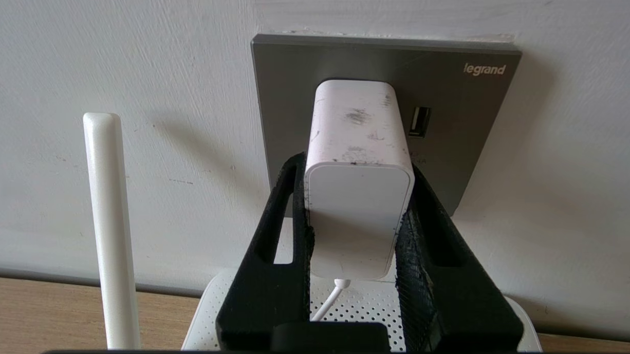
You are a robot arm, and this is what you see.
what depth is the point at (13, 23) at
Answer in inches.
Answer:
5in
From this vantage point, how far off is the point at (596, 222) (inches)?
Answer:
8in
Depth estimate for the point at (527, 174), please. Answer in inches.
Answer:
7in
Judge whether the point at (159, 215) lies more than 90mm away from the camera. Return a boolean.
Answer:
true
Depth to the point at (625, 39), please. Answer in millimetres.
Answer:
127mm
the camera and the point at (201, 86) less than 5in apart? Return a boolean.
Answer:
false
